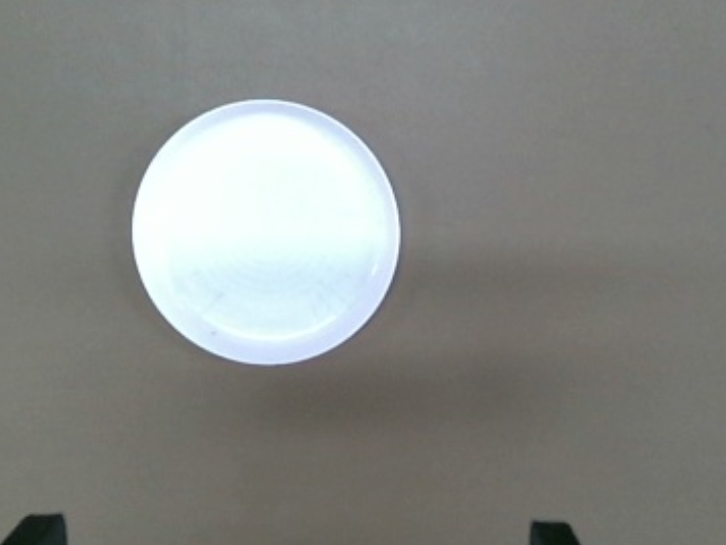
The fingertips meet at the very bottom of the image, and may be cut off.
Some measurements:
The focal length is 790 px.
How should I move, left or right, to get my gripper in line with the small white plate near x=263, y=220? left
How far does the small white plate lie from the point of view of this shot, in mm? 555
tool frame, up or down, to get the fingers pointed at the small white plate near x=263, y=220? up
